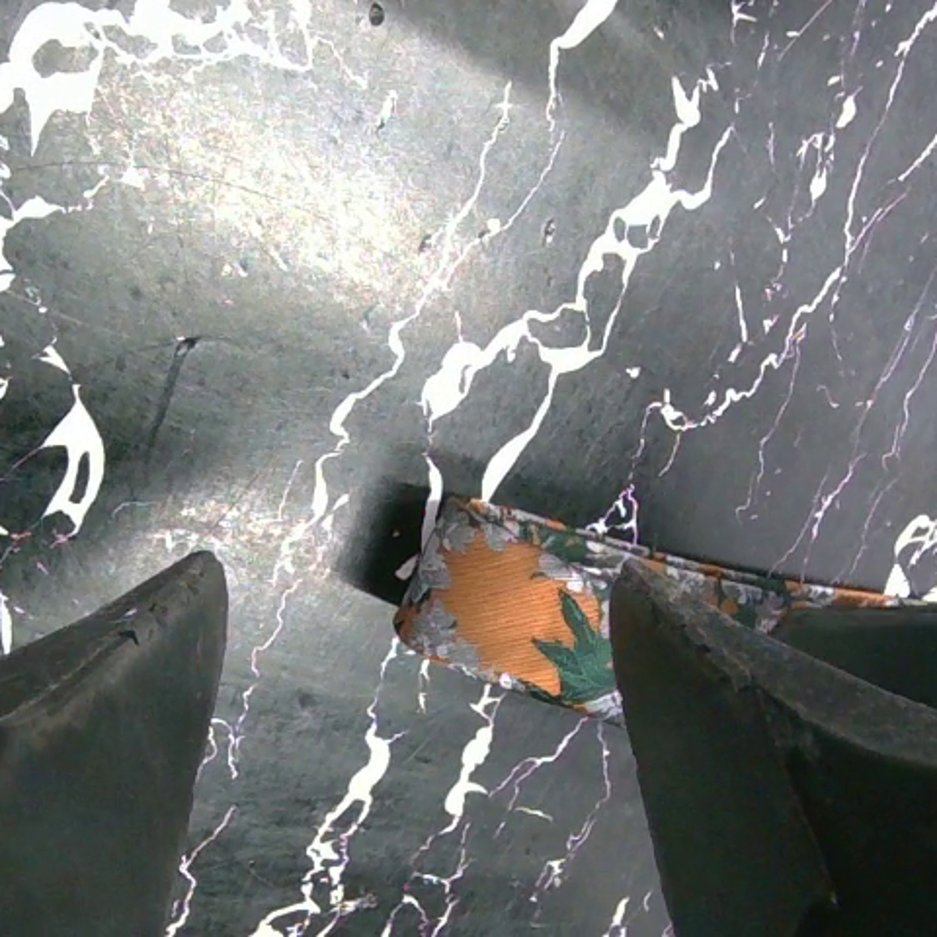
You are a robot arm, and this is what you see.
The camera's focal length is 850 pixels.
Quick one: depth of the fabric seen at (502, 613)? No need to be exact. The estimated depth of the fabric seen at (502, 613) from the camera is 21 centimeters.
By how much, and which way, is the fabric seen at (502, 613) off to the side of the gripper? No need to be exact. Seen from the wrist camera, the fabric seen at (502, 613) is offset from the fingertips by 2 centimeters right.
